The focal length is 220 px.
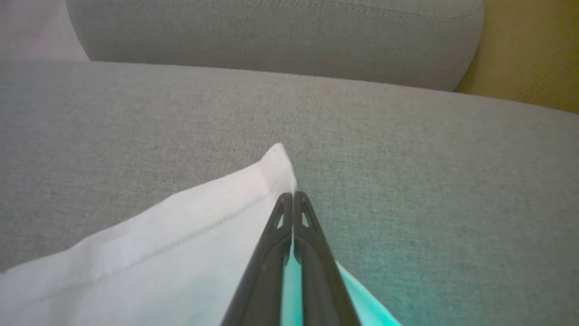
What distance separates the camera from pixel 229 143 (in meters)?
0.125

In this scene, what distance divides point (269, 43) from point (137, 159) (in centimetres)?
22.8

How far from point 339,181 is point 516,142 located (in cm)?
12.3

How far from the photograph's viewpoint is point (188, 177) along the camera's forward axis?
11.5cm

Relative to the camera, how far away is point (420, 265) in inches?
4.00

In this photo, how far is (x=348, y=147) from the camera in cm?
12.7

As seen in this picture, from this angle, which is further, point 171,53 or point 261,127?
point 171,53

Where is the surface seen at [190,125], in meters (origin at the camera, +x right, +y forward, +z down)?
(-0.058, 0.129, -0.032)

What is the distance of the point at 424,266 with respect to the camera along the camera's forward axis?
0.333 feet

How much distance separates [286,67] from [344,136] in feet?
0.618

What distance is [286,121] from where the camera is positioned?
0.135 meters

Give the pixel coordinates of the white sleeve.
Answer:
(181,226)

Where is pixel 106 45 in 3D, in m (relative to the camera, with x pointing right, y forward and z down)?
(-0.228, 0.266, -0.169)

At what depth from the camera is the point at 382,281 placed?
0.098 m

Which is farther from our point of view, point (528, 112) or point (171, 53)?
point (171, 53)

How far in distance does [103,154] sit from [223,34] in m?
0.220

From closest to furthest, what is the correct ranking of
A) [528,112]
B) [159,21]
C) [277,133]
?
[277,133], [528,112], [159,21]

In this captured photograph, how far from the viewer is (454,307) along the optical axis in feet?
0.314
